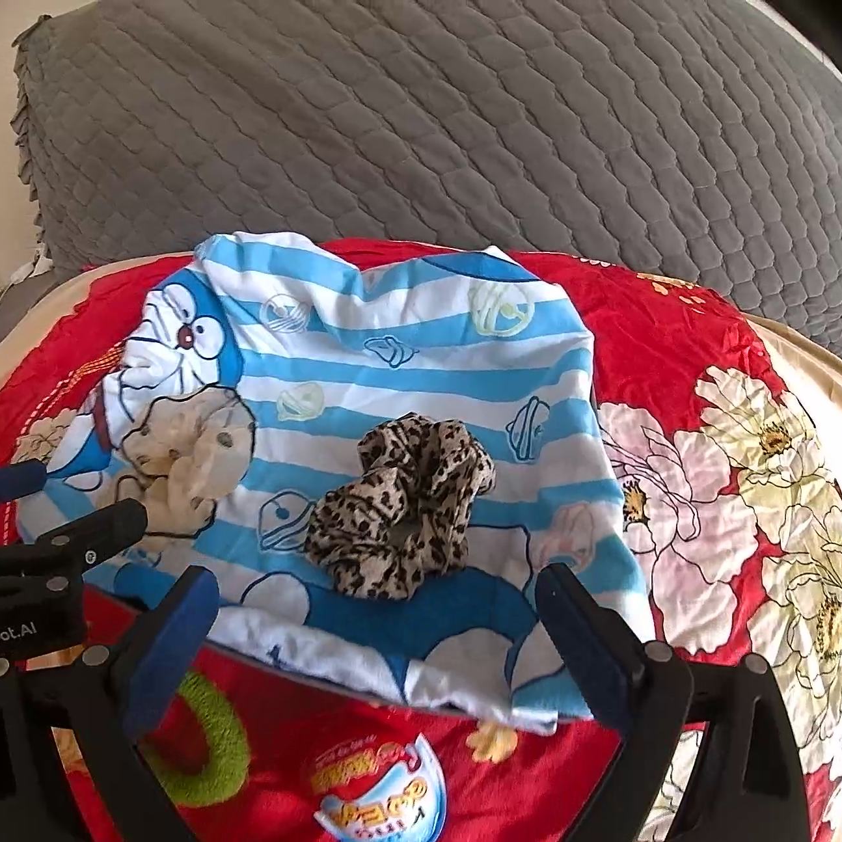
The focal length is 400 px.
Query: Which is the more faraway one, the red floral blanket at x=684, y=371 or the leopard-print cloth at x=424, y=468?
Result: the red floral blanket
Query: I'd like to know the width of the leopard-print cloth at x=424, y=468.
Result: 5.7 centimeters
